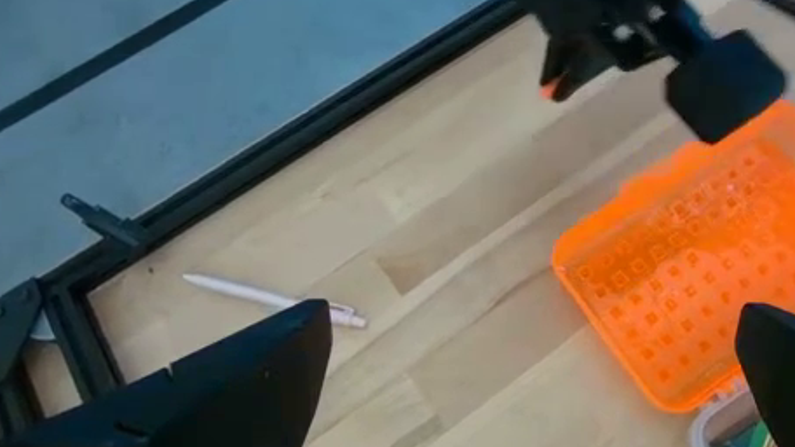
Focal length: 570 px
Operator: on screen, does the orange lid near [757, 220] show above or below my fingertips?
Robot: The orange lid near [757, 220] appears above the fingertips in the shot.
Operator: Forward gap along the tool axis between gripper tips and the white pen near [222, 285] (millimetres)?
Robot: Around 276 millimetres to go.
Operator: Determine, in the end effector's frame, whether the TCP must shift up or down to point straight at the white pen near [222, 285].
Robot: In the gripper's frame, pointing straight at the white pen near [222, 285] requires the gripper to move down.
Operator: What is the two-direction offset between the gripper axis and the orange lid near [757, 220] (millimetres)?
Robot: The gripper should go 187 millimetres to the right and 71 millimetres down.
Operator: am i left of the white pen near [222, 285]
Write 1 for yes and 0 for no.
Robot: 0
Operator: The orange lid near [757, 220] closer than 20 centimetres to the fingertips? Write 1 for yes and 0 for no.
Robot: 0
